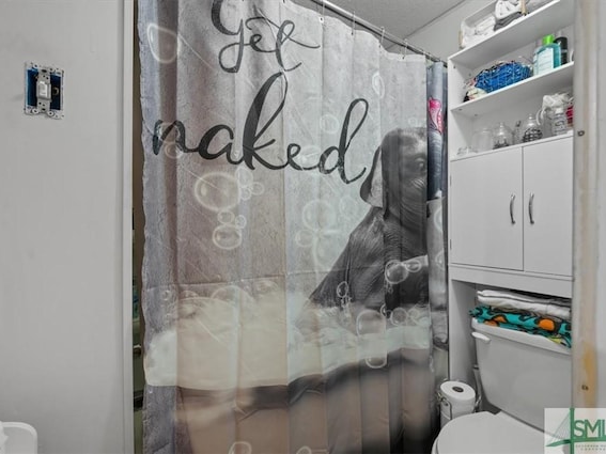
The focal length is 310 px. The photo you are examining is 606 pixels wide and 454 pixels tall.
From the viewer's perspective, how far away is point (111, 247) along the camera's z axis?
89 cm

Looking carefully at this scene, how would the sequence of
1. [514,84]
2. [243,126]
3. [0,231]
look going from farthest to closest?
[514,84], [243,126], [0,231]

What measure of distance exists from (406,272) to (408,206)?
32cm

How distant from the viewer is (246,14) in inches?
41.7

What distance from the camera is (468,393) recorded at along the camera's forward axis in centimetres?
138

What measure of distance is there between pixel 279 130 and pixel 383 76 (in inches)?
25.0

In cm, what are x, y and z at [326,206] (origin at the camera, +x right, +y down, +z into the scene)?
(9, -8, 123)

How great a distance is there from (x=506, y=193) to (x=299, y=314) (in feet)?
3.23

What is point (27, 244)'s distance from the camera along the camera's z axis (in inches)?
31.7

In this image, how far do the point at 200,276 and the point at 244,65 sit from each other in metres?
0.71

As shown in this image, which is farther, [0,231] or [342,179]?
[342,179]

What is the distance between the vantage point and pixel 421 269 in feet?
4.93

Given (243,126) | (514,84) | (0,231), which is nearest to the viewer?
(0,231)

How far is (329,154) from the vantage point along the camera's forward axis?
4.07 ft

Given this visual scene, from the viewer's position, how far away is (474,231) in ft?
4.60

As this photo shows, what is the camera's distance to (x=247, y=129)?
106 centimetres

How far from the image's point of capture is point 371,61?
135 cm

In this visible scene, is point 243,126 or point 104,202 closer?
point 104,202

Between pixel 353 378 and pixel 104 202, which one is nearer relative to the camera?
pixel 104 202

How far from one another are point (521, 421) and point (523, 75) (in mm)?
1440

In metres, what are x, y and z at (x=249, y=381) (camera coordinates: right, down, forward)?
(-0.18, 0.53, 1.08)

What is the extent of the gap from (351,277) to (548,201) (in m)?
0.80

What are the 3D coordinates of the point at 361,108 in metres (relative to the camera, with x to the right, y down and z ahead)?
(0.25, -0.50, 1.32)
